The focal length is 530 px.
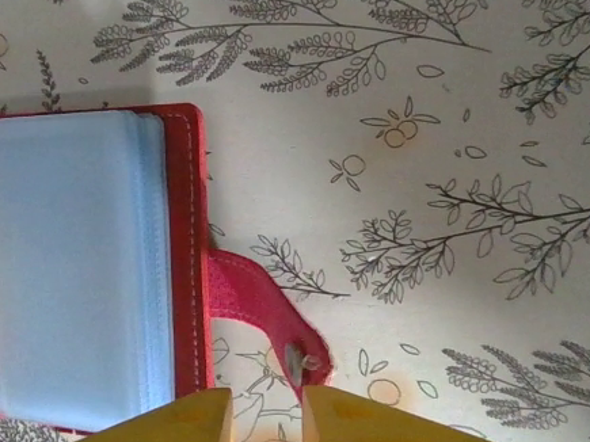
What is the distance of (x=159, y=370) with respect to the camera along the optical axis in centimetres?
15.3

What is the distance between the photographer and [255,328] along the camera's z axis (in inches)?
6.17

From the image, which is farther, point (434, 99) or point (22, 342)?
point (22, 342)

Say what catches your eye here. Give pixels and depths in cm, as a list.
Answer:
- sleeves [61,269]: 15.2 cm

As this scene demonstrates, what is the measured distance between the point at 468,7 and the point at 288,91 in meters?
0.050

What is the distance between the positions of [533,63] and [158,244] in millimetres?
108

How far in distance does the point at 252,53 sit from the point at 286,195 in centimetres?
4.1

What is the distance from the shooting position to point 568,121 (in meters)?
0.132

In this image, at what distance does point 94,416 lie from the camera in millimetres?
156

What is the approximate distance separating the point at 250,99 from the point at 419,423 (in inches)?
3.93

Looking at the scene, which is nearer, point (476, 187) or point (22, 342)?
point (476, 187)

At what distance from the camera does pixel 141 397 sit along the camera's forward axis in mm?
153

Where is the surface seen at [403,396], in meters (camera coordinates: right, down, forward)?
(0.030, 0.049, 0.150)

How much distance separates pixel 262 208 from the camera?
0.496 feet

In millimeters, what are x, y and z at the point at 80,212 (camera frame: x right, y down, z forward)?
(-61, -3, 147)

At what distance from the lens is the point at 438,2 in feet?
0.440

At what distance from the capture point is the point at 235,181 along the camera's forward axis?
0.498 feet
